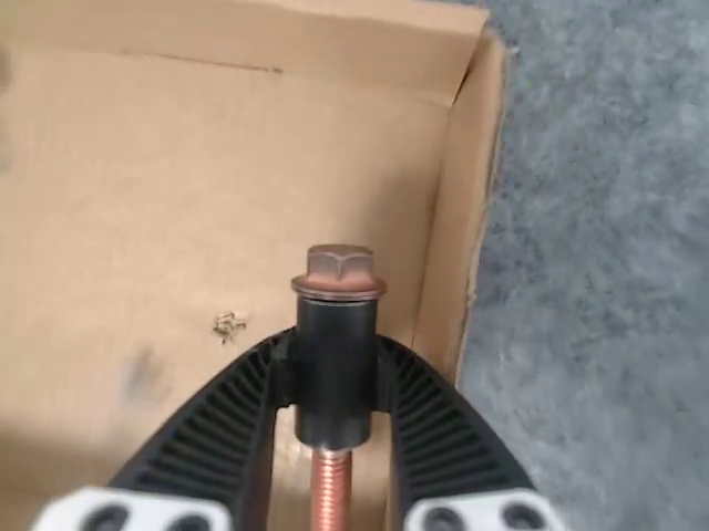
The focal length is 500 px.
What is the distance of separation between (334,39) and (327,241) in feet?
0.20

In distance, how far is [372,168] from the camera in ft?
0.53

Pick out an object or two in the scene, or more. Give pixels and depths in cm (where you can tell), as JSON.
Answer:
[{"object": "cardboard box", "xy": [464, 221]}, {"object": "black sleeve", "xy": [335, 371], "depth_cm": 11.3}, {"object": "copper bolt", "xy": [340, 273], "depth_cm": 11.1}]

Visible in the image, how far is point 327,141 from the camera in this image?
0.16 meters

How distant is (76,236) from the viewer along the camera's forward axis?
0.17 meters

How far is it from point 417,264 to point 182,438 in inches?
3.56

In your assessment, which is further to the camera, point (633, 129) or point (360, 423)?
point (633, 129)

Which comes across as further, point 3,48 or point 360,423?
point 3,48

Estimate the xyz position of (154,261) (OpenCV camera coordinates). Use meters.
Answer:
(-0.070, -0.001, 0.167)

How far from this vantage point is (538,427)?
0.497ft

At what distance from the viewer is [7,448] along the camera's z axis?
0.17m

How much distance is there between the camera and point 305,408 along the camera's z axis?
11.7cm

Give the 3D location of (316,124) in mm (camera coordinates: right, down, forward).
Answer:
(-16, -46, 162)

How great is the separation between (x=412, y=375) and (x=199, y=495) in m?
0.05

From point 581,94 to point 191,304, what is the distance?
0.456 ft

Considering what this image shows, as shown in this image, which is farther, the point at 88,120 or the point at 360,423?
the point at 88,120

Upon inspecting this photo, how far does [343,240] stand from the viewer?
0.529 feet

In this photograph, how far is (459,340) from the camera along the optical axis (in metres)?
0.12
